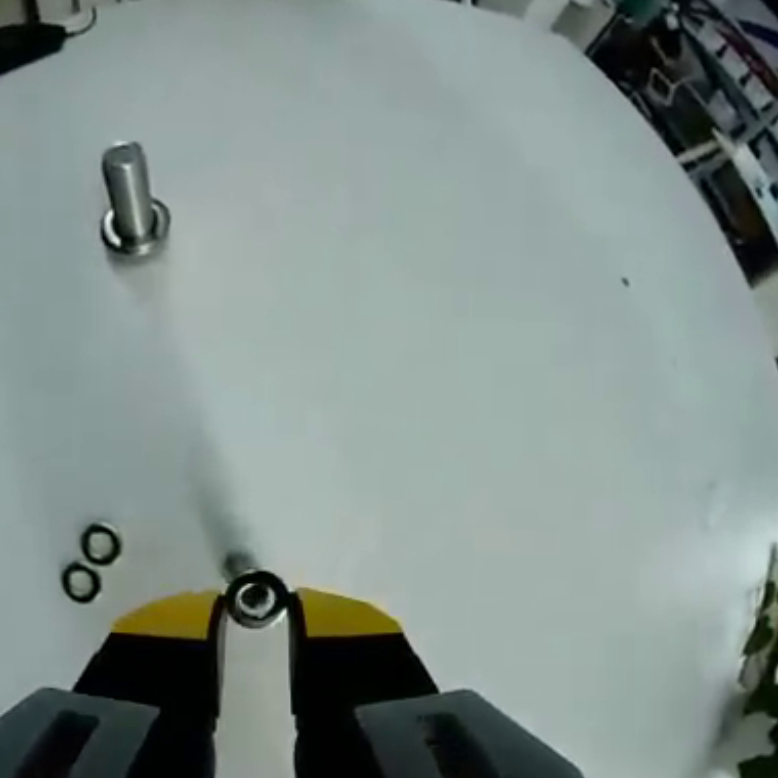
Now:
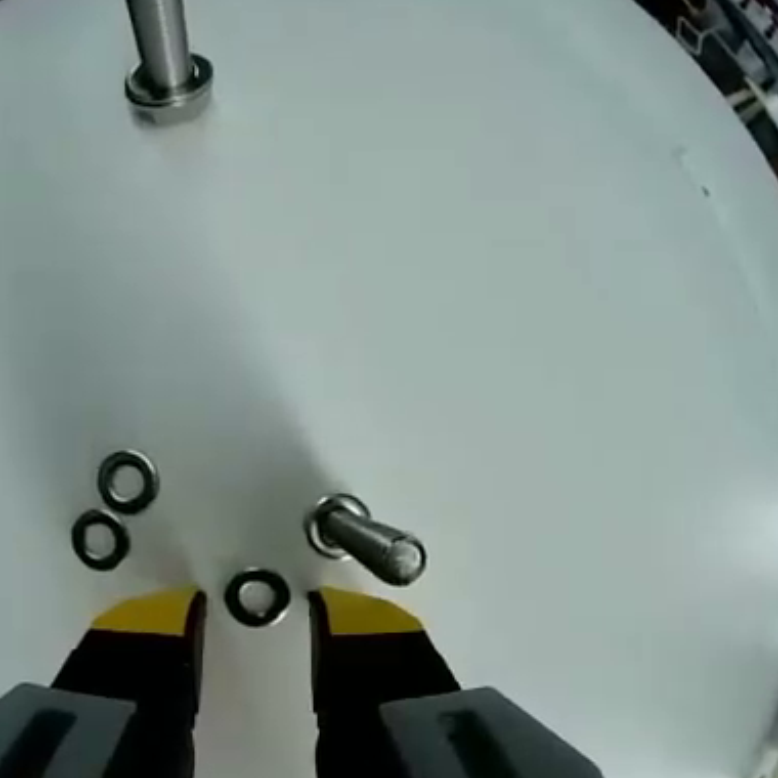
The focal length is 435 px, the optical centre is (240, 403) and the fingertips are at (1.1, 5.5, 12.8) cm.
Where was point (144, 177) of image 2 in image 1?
[112, 304]
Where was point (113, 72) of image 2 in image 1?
[91, 198]
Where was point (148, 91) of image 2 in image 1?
[118, 237]
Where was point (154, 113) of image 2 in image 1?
[123, 255]
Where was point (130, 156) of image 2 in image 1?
[99, 285]
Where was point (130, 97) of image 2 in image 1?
[103, 238]
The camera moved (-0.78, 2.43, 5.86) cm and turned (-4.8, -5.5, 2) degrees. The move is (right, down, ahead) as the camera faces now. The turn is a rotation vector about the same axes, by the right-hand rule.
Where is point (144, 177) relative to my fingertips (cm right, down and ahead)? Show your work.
Match in image 1: (112, 304)
Lens distortion: too large to triangulate
Estimated depth ≈ 14.2 cm
Right of the camera ≈ -3.6 cm
Down from the camera ≈ -8.3 cm
From the fingertips = (right, down, depth) − fingertips = (-3.6, -8.3, 14.2) − (1.1, 5.5, 12.8) = (-4.7, -13.8, 1.4) cm
Would closing now pinch that exact spot? no
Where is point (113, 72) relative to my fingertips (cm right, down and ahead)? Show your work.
Match in image 1: (91, 198)
Lens distortion: too large to triangulate
Estimated depth ≈ 15.4 cm
Right of the camera ≈ -6.0 cm
Down from the camera ≈ -15.6 cm
From the fingertips = (right, down, depth) − fingertips = (-6.0, -15.6, 15.4) − (1.1, 5.5, 12.8) = (-7.1, -21.1, 2.6) cm
Would closing now pinch that exact spot? no
